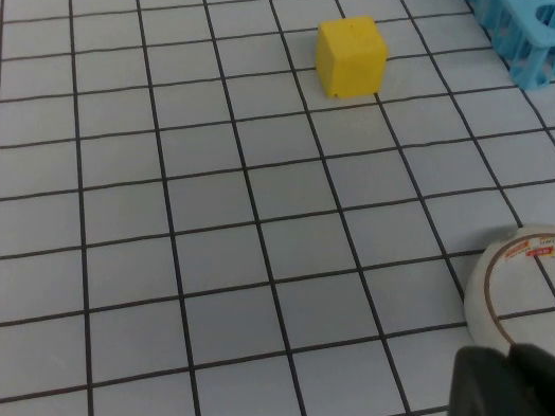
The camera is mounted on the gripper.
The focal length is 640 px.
**Estimate the camera's range to the tape roll at pixel [536, 287].**
Looks like 0.364 m.

**From the viewpoint of this shot, is the point at [105, 150] under 0.97 m away? Write 1 for yes and 0 for no.**
1

**So how far away from us is the point at [40, 299] in this picture?**
It's roughly 0.343 m from the lens.

